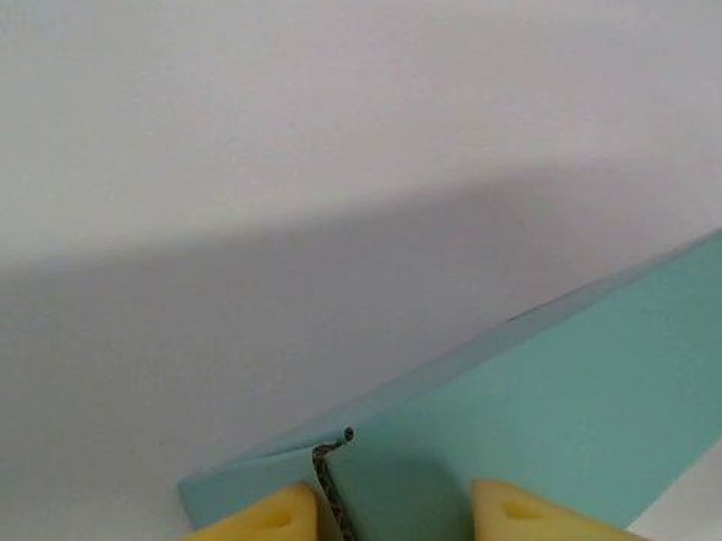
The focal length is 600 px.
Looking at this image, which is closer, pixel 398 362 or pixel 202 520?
pixel 202 520

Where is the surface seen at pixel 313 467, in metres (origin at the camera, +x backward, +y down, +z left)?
(-0.085, 0.028, 0.007)

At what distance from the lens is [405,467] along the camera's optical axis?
8.9cm

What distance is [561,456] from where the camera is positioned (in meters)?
0.105

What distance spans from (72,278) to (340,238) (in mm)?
87

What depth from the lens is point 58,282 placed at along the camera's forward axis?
6.38 inches

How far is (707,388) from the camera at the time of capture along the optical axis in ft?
0.436

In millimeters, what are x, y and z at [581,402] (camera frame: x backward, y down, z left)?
(-112, 25, -42)

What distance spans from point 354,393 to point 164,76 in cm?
12.0

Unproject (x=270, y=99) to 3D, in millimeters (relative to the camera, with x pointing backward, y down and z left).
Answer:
(-213, -60, 32)

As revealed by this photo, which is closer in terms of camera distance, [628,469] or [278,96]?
[628,469]

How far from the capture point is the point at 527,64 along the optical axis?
0.960ft

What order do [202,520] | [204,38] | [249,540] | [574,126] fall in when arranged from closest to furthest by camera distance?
1. [249,540]
2. [202,520]
3. [204,38]
4. [574,126]

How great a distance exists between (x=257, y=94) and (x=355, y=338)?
91mm

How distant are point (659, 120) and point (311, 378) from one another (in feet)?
0.885

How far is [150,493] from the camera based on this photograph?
158 millimetres

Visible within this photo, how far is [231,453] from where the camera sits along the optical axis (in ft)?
0.561

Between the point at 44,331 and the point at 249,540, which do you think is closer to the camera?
the point at 249,540

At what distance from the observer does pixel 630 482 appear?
0.113 meters

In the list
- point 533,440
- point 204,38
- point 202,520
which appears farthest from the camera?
point 204,38

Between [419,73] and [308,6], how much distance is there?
0.052 meters

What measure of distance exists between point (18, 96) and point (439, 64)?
0.163 m

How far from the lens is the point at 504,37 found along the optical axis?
0.950 feet
